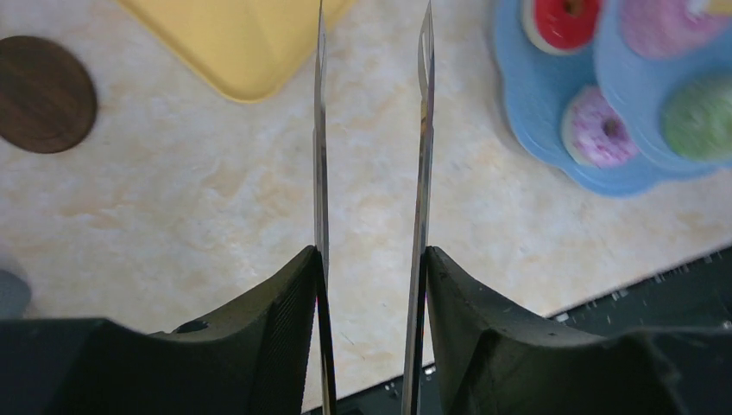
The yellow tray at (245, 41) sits 0.24 meters from the gripper's fingertips.
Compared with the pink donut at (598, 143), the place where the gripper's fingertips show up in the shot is lower.
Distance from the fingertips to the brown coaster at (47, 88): 0.32 meters.
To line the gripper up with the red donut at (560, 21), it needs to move 0.14 meters to the right.
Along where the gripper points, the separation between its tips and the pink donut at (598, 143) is 0.15 meters.
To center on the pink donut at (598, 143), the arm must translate right.
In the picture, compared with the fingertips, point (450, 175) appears higher.
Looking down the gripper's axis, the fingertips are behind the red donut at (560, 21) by 0.21 meters.
